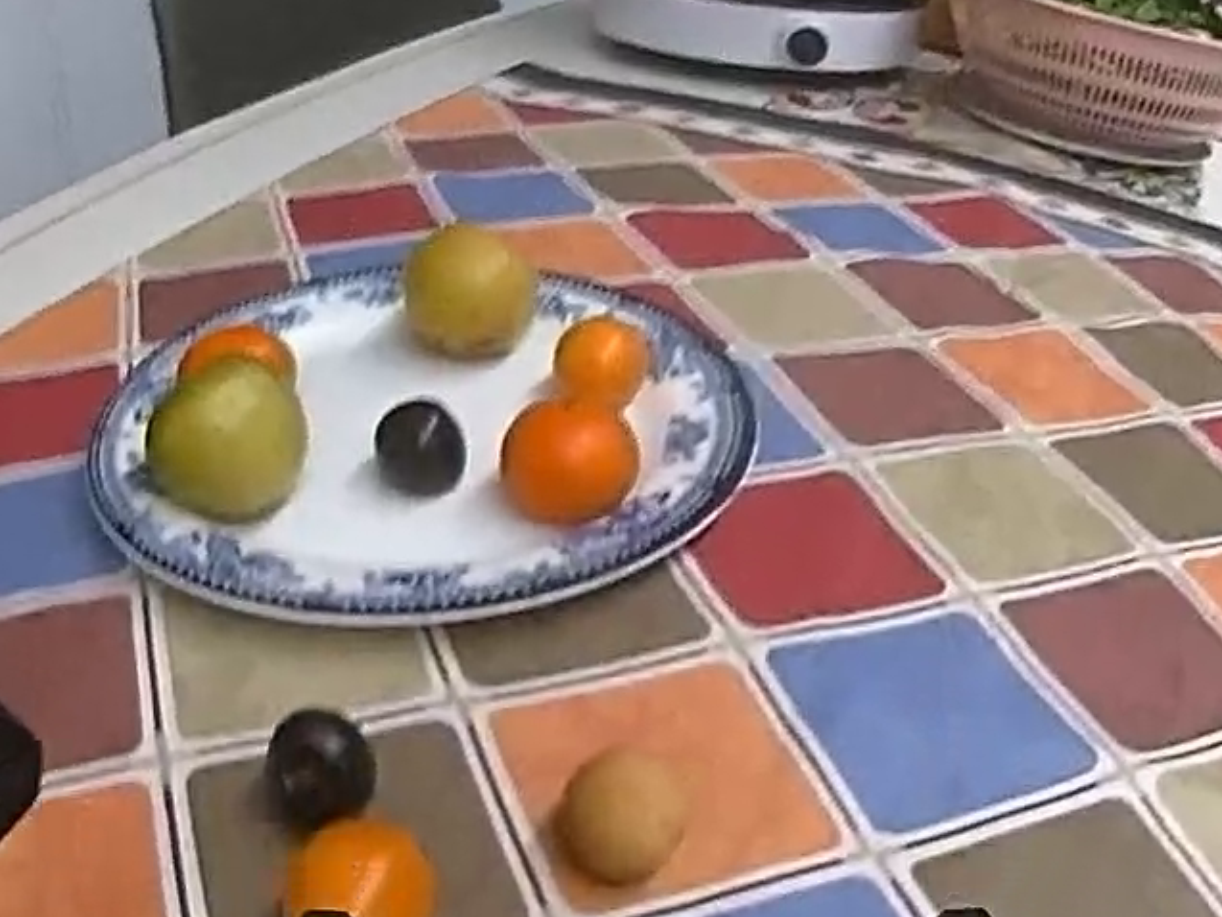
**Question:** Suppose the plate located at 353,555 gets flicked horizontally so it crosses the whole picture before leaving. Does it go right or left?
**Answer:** Right

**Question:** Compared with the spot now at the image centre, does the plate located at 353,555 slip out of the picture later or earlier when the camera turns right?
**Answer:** Earlier

